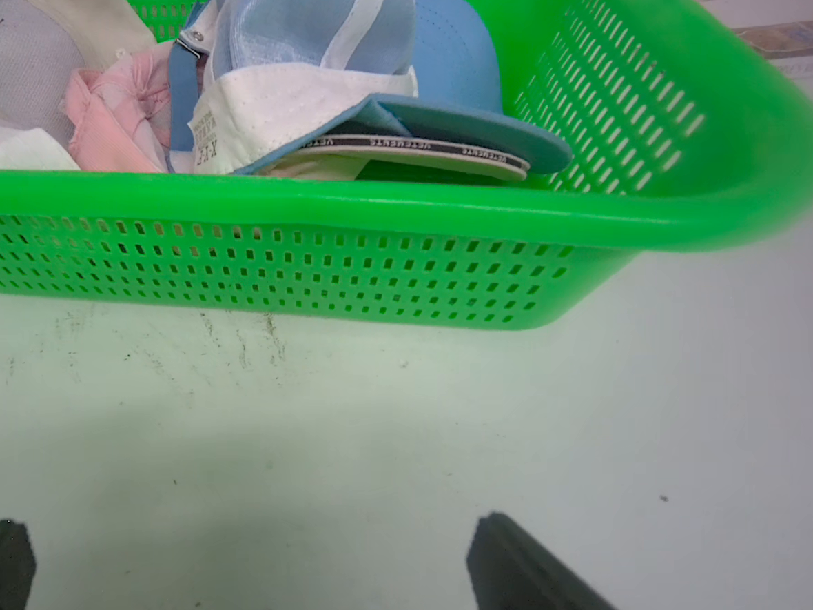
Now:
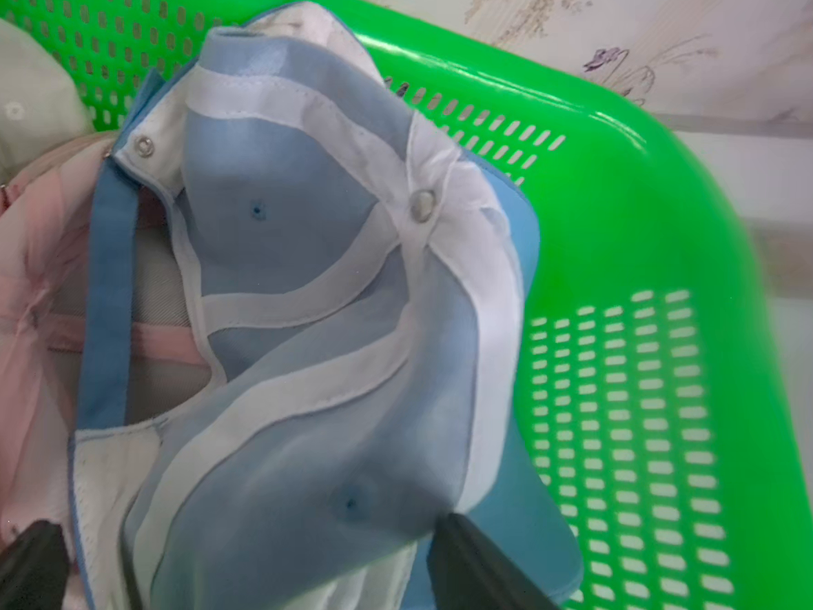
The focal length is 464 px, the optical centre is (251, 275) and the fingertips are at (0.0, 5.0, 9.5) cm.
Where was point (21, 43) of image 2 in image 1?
[123, 3]
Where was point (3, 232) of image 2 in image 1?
[121, 64]
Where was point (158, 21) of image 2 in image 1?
out of view
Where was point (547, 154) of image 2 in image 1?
out of view
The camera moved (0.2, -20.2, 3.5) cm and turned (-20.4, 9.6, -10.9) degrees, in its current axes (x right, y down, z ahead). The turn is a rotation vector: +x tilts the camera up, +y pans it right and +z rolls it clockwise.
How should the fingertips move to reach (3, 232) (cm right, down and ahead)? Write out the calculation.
Same point in image 1: (121, 64)
Lens distortion: small
With the camera's turn undone = (121, 64) rotated by (20.4, -9.6, 10.9) degrees = (55, -255)
Disparity in y = -255 - 232 = -487 px
Pixels from centre = -255 - 275 = -530 px
Depth = (focal length · move down - pixels from centre · move ahead) / disparity = (464 · (-20.2) - (-530) · 3.5) / (-487) = (-9372.8 - (-1855)) / (-487) = -7517.8 / (-487) = 15.4 cm
Right of the camera = (x - centre x) · depth / focal length = (3 - 251) · 15.4 / 464 = -8.2 cm
Down from the camera = (y - centre y) · depth / focal length = (232 - 275) · 15.4 / 464 = -1.4 cm
Offset = (right, down, depth) - fingertips = (-8.2, -1.4, 15.4) - (0.0, 5.0, 9.5) = (-8.2, -6.4, 5.9) cm
If I closed now, would that point be between the fingertips? no
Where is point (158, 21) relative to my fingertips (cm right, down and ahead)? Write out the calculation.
Same point in image 1: out of view, so can't triangulate
Depth by eye ≈ 18.9 cm
Right of the camera ≈ -3.8 cm
Down from the camera ≈ -9.7 cm
Offset = (right, down, depth) - fingertips = (-3.8, -9.7, 18.9) - (0.0, 5.0, 9.5) = (-3.8, -14.7, 9.4) cm
If I closed now, would that point be between the fingertips? no
